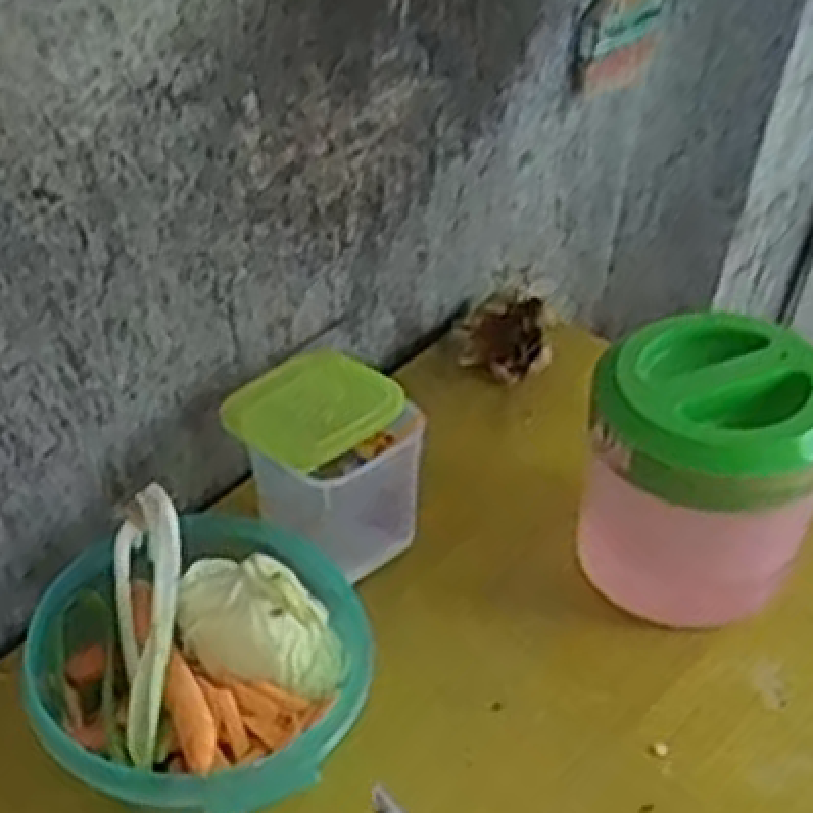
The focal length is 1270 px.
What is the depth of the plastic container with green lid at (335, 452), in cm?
84.1
